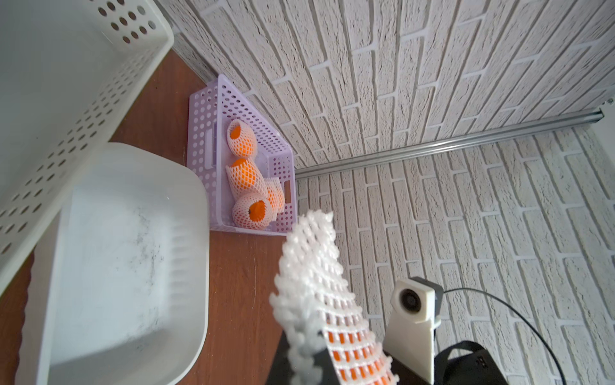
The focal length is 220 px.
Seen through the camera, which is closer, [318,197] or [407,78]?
[407,78]

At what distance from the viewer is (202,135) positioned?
0.37 meters

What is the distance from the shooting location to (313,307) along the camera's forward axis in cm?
8.5

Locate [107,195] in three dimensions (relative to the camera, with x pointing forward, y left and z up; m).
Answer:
(0.259, 0.234, 0.003)

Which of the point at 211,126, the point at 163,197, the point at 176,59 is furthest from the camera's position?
the point at 176,59

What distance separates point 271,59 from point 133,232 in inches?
15.20

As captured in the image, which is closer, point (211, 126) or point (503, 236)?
point (211, 126)

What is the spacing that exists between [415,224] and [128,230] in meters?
0.73

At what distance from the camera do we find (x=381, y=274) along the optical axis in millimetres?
699

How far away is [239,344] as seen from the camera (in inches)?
17.61

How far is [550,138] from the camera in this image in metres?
0.64

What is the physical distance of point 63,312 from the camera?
210 mm

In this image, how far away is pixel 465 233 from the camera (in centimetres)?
64.9

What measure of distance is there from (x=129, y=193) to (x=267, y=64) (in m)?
0.35

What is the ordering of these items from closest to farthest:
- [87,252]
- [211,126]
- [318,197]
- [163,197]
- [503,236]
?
[87,252] < [163,197] < [211,126] < [503,236] < [318,197]

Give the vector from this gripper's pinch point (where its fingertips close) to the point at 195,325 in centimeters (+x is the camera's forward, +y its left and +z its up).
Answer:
(19.7, 14.6, -10.9)

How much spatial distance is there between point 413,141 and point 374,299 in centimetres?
50.2

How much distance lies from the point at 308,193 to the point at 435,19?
597 mm

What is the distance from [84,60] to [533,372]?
1.03 meters

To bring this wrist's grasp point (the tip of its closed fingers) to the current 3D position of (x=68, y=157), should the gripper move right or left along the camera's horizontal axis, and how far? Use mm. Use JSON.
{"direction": "left", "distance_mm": 210}

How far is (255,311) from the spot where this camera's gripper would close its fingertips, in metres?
0.48

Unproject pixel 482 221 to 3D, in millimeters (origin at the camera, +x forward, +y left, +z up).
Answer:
(641, -534, -62)

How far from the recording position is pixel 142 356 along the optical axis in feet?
0.87

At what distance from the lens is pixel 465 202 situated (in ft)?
2.19

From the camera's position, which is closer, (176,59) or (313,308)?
(313,308)

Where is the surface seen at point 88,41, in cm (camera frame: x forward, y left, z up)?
(26.2, 26.0, 17.9)

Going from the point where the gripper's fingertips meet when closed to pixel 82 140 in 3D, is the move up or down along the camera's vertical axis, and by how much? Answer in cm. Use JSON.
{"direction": "up", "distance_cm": 10.2}
